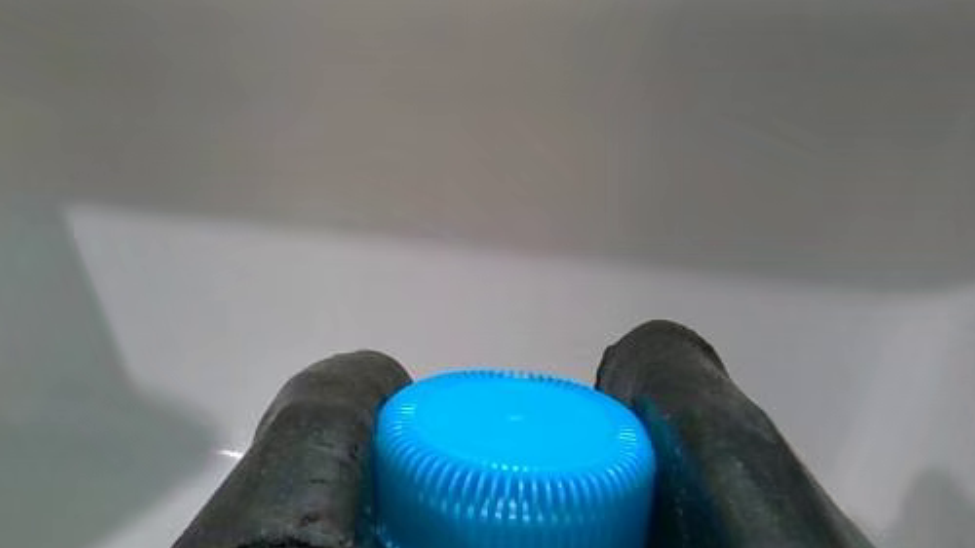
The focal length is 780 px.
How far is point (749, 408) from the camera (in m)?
0.075
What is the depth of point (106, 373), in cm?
27.5
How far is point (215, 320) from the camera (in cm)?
24.2
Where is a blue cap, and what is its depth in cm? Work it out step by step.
Position in the image: (515, 478)
Endpoints: (377, 499), (650, 499)
Apparent span = 650 - 377 = 273 px
Physical span: about 2.5 cm
Distance from the camera = focal length * physical span / apparent span = 780 * 2.5 / 273 = 7.1 cm
